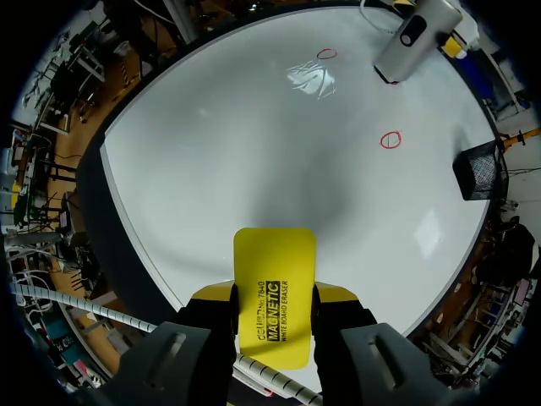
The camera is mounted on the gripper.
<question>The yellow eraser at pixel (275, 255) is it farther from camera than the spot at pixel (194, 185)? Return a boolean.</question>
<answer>False</answer>
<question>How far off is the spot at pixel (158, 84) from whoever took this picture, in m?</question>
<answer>Approx. 0.191 m.</answer>
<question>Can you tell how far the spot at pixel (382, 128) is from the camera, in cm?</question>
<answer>Approx. 18.1 cm.</answer>
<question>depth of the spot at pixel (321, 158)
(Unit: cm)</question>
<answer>Approx. 18.2 cm.</answer>
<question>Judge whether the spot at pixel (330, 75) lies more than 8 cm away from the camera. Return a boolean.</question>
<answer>True</answer>
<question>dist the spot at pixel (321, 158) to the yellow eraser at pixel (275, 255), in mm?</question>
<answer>Approx. 127 mm.</answer>
